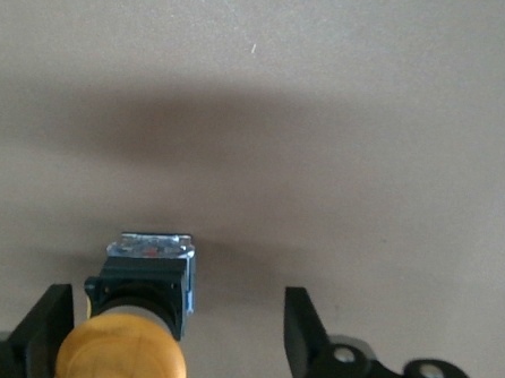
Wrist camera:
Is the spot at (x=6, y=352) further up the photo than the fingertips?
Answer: Nope
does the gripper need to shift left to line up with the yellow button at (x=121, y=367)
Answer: Yep
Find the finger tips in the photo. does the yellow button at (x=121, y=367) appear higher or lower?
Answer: Lower
